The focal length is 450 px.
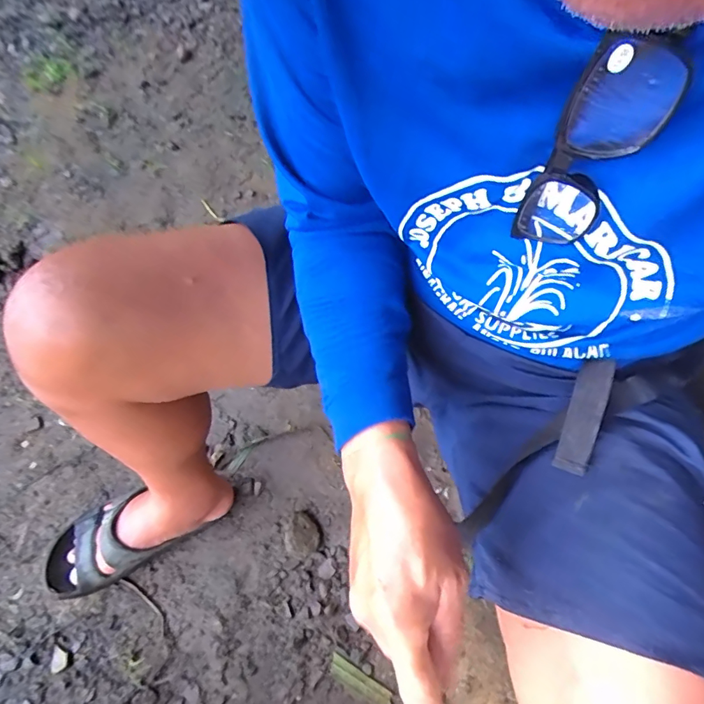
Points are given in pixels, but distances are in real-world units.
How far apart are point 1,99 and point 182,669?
1382 mm

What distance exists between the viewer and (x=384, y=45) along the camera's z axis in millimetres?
219

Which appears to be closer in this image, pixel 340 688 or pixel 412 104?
pixel 412 104

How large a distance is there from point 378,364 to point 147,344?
176 millimetres

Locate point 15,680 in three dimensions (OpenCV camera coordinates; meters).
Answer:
(-0.485, 0.473, 0.650)

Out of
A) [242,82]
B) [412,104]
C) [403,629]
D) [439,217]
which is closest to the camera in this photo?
[412,104]

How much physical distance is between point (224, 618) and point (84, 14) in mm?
1510

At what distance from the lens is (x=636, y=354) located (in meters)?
0.346

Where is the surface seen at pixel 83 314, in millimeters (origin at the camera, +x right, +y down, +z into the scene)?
(-186, -26, 313)

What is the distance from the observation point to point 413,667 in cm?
25.9

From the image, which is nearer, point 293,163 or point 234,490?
point 293,163

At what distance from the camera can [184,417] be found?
1.565 feet

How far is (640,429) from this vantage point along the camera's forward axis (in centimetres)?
37.1

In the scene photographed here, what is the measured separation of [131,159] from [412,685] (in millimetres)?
1117

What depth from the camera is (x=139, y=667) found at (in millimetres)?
639

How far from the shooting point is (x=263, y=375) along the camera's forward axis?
432 millimetres

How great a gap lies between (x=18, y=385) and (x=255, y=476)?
48.5 centimetres

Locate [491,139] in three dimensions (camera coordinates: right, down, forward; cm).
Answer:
(7.6, -11.5, 24.5)

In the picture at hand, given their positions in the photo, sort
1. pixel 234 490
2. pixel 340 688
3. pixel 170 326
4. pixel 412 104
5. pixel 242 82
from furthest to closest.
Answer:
pixel 242 82 > pixel 234 490 > pixel 340 688 > pixel 170 326 > pixel 412 104

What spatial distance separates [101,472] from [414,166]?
2.393 feet

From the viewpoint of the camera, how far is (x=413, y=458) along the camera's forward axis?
1.018ft

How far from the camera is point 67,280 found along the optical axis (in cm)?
32.3

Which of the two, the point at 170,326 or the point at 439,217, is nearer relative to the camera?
the point at 439,217
